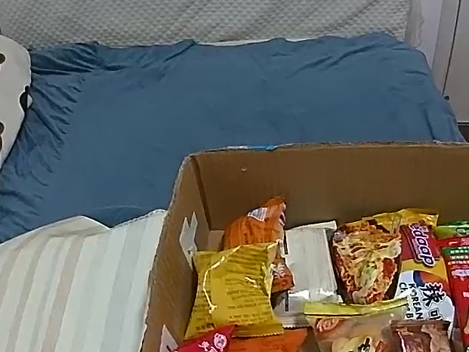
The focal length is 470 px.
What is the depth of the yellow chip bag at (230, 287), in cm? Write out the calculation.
Real span ≈ 6.5 cm
Opposite edges: (228, 249), (233, 325)
Span in pixels = √((233 - 228)² + (325 - 249)²) = 76 px
Depth = focal length × real span / span in pixels = 470 × 6.5 / 76 = 40.2 cm
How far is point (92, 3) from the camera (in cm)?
137.4
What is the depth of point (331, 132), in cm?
104.1
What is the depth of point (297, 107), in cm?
112.5
